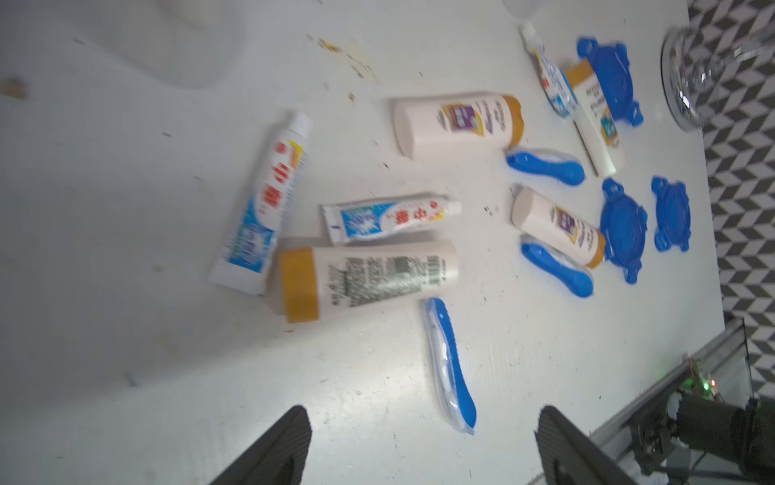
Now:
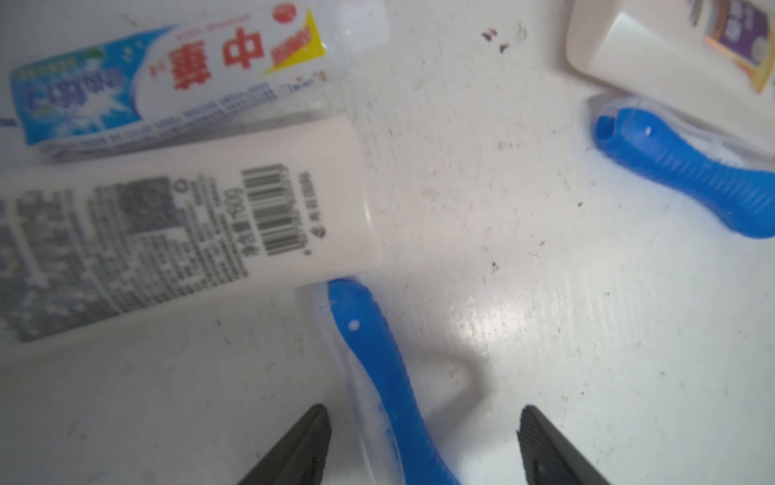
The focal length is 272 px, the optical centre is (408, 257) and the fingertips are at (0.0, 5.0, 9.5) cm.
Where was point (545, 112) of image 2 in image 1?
[504, 239]
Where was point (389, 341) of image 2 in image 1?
[450, 325]
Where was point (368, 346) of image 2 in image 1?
[445, 325]
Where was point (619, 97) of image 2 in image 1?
[530, 235]
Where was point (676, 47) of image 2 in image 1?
[547, 226]
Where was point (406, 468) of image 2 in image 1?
[453, 383]
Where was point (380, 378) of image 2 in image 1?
[448, 339]
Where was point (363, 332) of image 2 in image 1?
[444, 319]
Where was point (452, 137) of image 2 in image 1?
[472, 246]
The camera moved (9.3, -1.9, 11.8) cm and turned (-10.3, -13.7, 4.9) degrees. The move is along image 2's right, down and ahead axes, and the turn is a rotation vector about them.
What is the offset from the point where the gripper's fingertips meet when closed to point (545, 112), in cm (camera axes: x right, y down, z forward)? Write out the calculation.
Match in image 1: (504, 239)
Lens distortion: small, but non-square pixels can throw off triangulation
Estimated depth ≈ 10.1 cm
Right of the camera ≈ 5.1 cm
Down from the camera ≈ -5.1 cm
Offset = (right, down, depth) − fingertips = (5.1, -5.1, 10.1) − (0.0, 5.0, 9.5) = (5.1, -10.1, 0.6) cm
Is that point where the fingertips would close? no
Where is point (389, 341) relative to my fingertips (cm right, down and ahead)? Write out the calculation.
Match in image 1: (450, 325)
Lens distortion: small
Corrected for the turn = (450, 325) rotated by (10.3, 13.7, -4.9) degrees = (522, 271)
Parallax in x = 522 − 389 = 133 px
Pixels from centre = 522 − 408 = 114 px
Depth = (focal length × move right − pixels from centre × move ahead) ÷ parallax = (272 × 9.3 − 114 × 11.8) ÷ 133 = (2529.6 − 1345.2) ÷ 133 = 1184.4 ÷ 133 = 8.9 cm
Right of the camera = (x − centre x) × depth ÷ focal length = (389 − 408) × 8.9 ÷ 272 = -0.6 cm
Down from the camera = (y − centre y) × depth ÷ focal length = (341 − 257) × 8.9 ÷ 272 = 2.7 cm
Offset = (right, down, depth) − fingertips = (-0.6, 2.7, 8.9) − (0.0, 5.0, 9.5) = (-0.6, -2.3, -0.6) cm
Is that point where the fingertips would close? no
